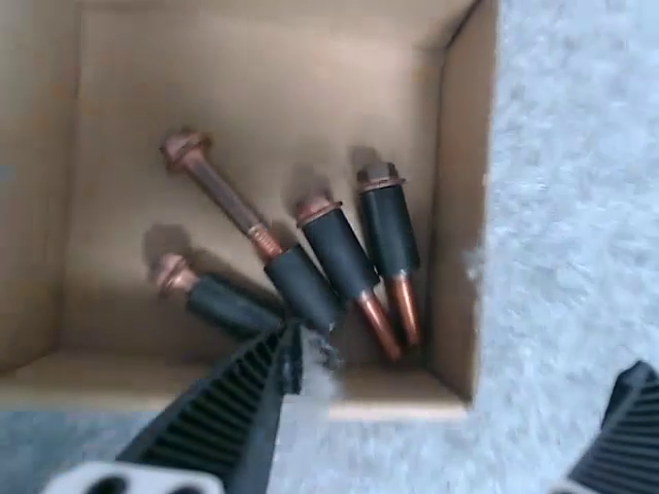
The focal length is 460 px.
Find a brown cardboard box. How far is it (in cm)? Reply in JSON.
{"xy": [299, 84], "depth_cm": 19.7}
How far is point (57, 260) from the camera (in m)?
0.173
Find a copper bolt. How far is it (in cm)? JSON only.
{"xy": [172, 275], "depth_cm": 17.6}
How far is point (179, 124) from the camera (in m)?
0.192
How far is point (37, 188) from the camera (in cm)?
15.7
